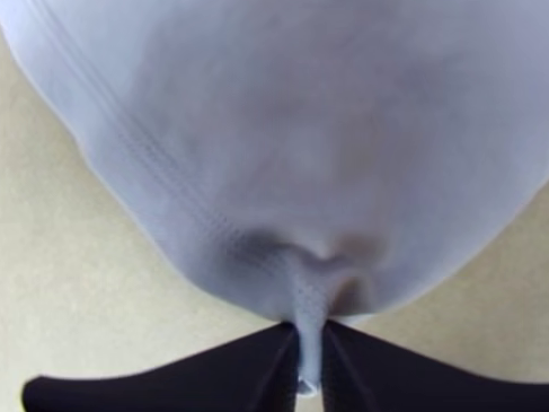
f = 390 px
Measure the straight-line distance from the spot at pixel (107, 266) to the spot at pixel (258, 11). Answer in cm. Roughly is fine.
9cm
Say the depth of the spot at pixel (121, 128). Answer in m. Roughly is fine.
0.11m
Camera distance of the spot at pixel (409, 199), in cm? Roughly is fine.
12cm
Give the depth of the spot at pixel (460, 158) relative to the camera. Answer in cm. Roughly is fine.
12cm
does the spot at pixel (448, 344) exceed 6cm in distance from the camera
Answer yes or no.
Yes
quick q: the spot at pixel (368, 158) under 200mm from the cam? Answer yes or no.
Yes
